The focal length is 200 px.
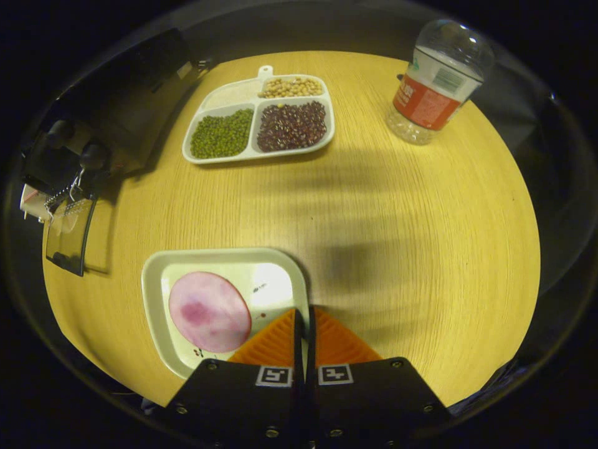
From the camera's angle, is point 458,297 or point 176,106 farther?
point 176,106

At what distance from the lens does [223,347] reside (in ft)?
0.437

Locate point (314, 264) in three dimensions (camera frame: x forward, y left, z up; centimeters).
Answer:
(15.5, -1.3, -3.5)

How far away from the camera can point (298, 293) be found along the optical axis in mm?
140

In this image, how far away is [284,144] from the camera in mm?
173

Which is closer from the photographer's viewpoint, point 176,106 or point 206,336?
point 206,336

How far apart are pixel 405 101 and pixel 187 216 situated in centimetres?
24.6

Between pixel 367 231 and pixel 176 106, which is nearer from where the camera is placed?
pixel 367 231

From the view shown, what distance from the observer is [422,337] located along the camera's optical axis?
12.8cm

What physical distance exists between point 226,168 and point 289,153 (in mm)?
67

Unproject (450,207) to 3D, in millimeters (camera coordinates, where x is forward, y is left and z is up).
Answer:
(156, -151, 21)

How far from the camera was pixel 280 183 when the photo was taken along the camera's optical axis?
0.575 ft

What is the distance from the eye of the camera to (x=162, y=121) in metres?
0.178

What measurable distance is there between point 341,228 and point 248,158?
0.108 meters

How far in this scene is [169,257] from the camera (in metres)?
0.154

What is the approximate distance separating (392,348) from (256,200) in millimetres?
194

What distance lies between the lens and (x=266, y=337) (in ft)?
0.324

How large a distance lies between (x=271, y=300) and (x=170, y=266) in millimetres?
105

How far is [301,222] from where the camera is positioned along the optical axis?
6.47 inches

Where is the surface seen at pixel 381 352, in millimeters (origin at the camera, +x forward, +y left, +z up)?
(129, -71, -125)

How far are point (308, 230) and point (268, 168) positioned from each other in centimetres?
7.7
